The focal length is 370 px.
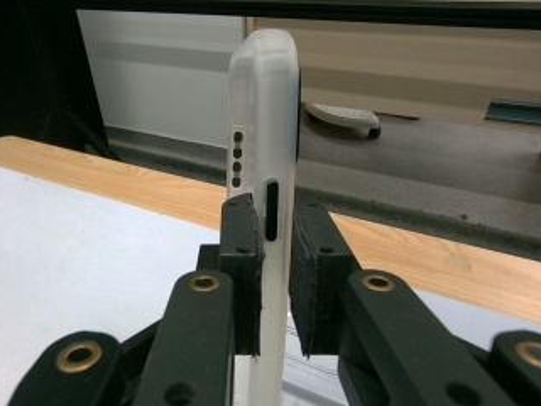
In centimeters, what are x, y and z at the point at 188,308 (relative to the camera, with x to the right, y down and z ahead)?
(-1.4, 1.8, 6.3)

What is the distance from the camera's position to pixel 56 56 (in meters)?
1.30

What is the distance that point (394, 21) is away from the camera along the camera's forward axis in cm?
83.9

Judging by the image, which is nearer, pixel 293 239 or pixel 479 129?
pixel 293 239

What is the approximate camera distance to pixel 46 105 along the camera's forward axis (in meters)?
1.36

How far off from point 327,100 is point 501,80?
51.7 cm

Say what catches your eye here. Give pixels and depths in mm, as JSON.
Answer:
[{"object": "pale translucent case", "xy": [266, 127], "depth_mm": 89}]

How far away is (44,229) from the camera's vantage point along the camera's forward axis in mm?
368

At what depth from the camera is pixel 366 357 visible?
0.07 metres

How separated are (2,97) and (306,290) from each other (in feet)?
5.10

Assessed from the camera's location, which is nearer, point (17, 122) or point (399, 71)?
point (399, 71)

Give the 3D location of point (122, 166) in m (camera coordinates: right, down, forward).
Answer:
(-0.210, -0.051, 0.503)

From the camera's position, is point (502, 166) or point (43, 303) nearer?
point (43, 303)

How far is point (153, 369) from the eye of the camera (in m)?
0.05

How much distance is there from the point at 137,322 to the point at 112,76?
1.57 m

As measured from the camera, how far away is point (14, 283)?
1.013ft

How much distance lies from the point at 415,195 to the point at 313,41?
2.320 ft

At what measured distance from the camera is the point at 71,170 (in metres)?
0.50
